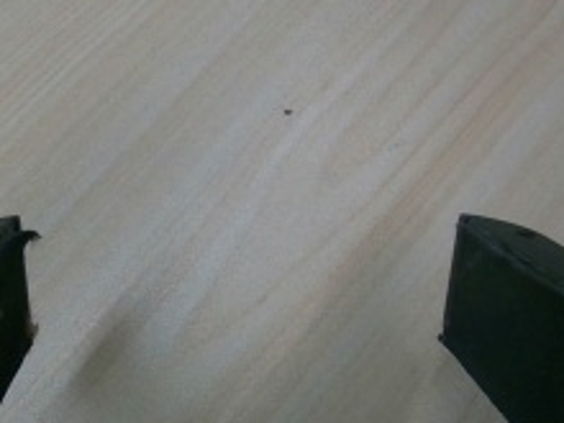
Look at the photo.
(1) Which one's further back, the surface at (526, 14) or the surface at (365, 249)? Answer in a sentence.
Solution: The surface at (526, 14) is the more distant one.
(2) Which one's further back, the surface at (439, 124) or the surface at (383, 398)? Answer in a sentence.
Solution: The surface at (439, 124) is the more distant one.
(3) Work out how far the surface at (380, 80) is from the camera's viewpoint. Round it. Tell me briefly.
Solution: Approximately 14 cm.
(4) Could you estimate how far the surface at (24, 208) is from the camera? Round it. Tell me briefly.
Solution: Roughly 13 cm.
